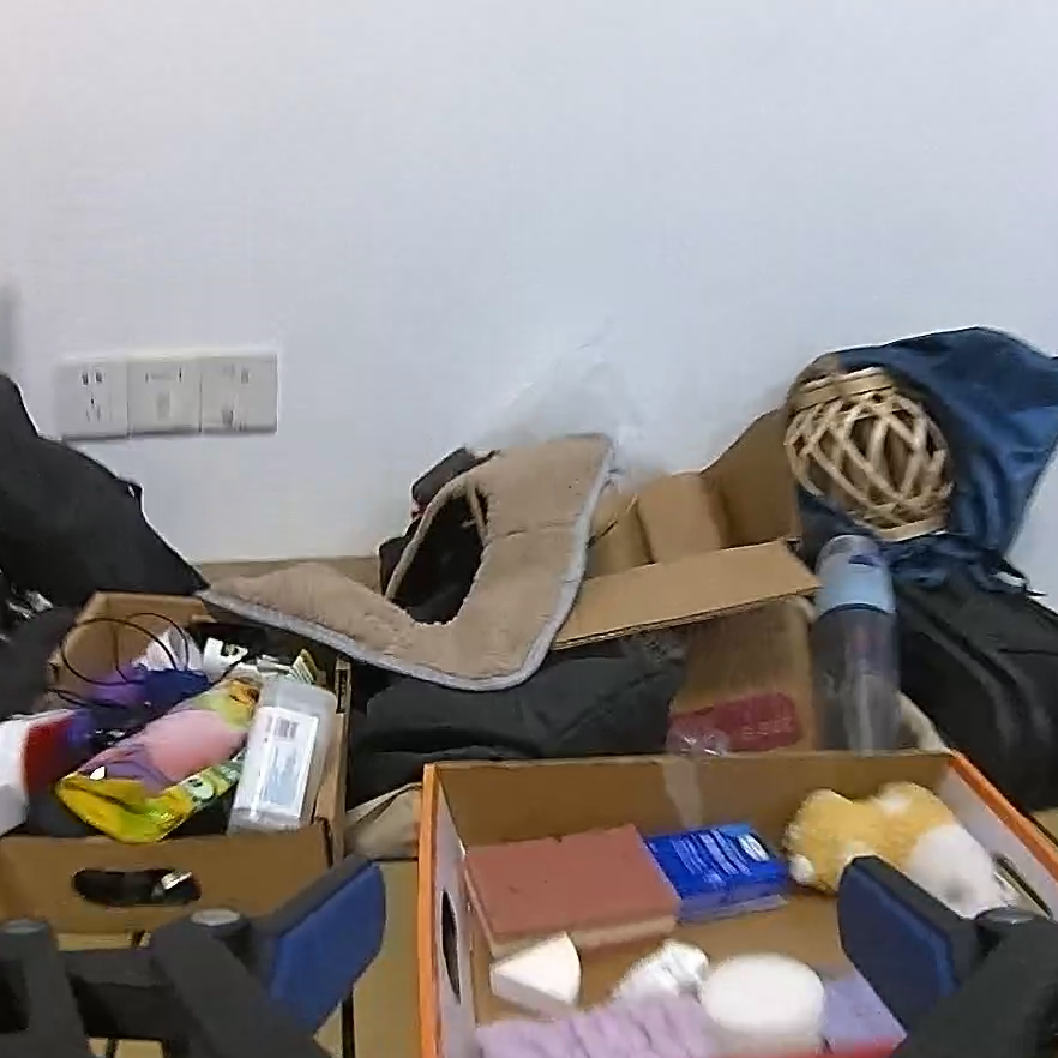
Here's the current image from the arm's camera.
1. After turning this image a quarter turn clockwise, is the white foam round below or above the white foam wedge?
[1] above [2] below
[2]
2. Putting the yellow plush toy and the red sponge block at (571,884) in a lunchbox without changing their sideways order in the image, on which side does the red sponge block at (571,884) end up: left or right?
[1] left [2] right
[1]
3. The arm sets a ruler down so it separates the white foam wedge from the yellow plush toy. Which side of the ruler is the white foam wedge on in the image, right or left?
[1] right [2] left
[2]
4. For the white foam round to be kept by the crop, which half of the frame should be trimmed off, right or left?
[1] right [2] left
[2]
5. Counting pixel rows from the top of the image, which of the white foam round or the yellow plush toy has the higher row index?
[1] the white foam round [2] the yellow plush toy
[1]
